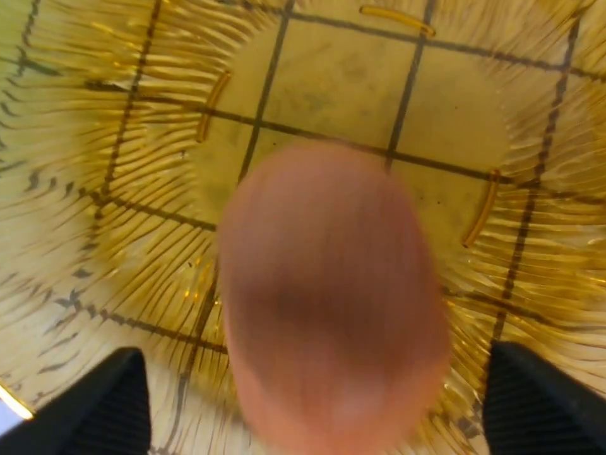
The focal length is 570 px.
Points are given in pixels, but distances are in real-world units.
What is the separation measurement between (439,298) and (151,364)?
9.9 centimetres

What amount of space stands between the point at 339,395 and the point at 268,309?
0.036 m

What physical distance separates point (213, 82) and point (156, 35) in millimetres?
27

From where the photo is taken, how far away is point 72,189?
0.200 meters

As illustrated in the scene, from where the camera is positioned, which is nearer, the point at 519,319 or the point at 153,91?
the point at 519,319

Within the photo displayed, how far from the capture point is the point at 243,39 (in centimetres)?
20.2

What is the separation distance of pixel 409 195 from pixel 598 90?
0.222ft

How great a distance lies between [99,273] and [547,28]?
0.561 feet

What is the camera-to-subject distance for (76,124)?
0.657ft

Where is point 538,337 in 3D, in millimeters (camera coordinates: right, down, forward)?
(74, 34, 181)

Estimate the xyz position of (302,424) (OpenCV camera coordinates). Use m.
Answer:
(0.000, 0.065, 0.189)

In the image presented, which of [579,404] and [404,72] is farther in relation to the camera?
[404,72]

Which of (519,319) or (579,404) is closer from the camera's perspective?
(579,404)

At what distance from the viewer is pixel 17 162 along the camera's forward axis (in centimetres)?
20.0

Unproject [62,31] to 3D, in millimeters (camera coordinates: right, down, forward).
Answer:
(-82, -67, 197)

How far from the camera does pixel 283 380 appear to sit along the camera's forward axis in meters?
0.190

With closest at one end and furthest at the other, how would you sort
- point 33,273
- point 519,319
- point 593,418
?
point 593,418 < point 519,319 < point 33,273

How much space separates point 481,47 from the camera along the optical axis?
0.192 metres

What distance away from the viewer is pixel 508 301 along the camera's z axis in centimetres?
18.4

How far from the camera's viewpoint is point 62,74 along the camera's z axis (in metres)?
0.199

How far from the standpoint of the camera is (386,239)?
19.0 centimetres

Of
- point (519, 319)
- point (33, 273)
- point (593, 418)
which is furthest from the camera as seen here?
point (33, 273)

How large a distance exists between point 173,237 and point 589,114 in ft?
0.467
